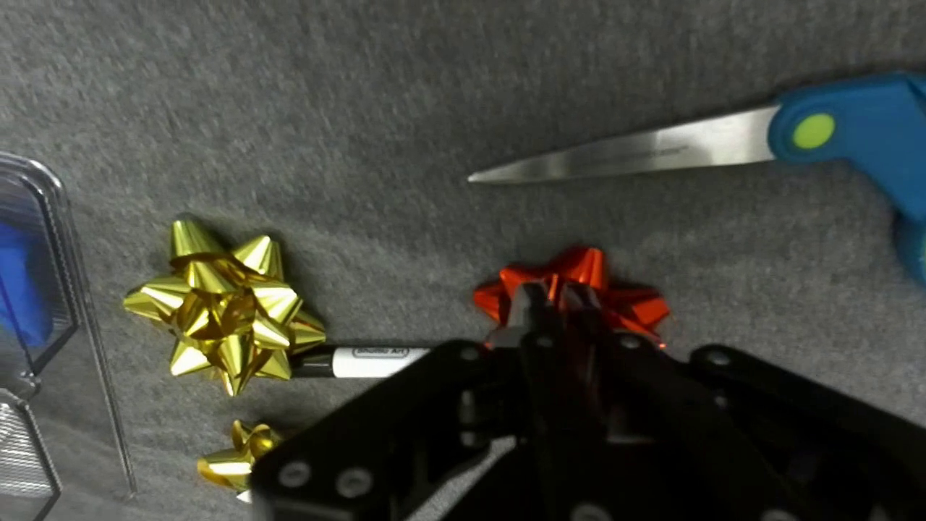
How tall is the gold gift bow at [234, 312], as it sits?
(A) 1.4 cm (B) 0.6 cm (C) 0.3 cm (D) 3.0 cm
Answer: D
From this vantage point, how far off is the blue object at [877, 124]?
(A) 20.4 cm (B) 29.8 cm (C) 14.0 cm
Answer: C
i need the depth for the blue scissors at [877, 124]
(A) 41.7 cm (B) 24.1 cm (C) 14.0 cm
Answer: C
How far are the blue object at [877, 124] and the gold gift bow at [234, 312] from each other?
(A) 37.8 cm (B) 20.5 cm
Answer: B
